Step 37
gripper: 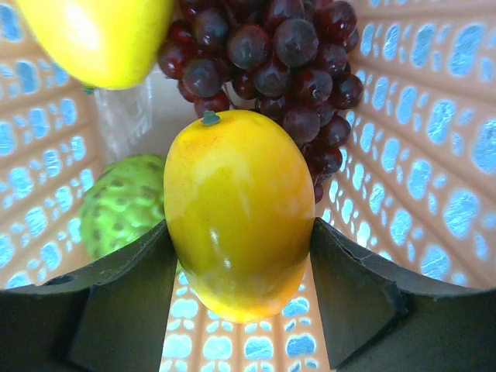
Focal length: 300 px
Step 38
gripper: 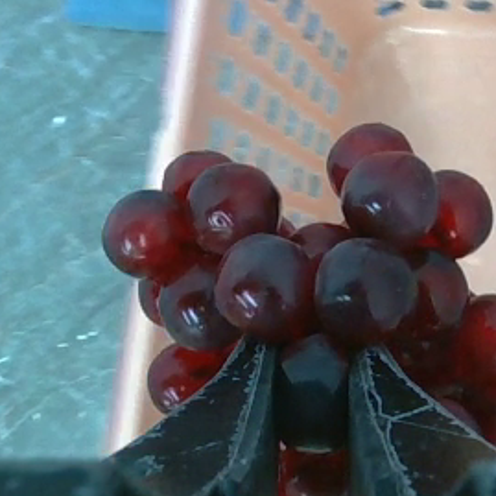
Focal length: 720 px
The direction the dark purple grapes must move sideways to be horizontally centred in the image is left.
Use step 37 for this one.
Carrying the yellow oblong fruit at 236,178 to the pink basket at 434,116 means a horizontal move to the right in the frame.
